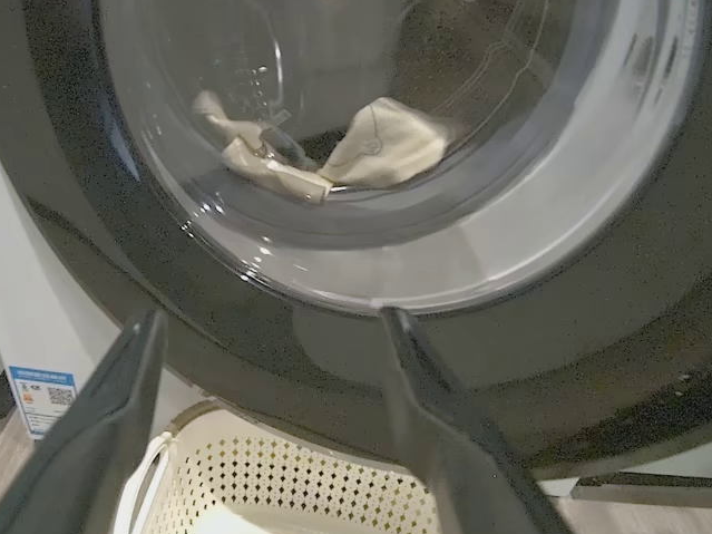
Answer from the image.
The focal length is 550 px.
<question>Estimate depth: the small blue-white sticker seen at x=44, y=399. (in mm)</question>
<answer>About 520 mm.</answer>
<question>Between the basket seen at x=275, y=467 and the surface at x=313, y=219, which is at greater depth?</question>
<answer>The basket seen at x=275, y=467.</answer>
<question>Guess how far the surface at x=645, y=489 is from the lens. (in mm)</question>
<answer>About 678 mm.</answer>
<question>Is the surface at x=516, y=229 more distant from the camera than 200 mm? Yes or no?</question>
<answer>Yes.</answer>
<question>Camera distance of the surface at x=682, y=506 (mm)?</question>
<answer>About 668 mm.</answer>
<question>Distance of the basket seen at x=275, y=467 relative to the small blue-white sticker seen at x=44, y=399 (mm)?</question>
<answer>About 247 mm.</answer>
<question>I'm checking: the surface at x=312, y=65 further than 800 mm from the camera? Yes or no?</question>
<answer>No.</answer>
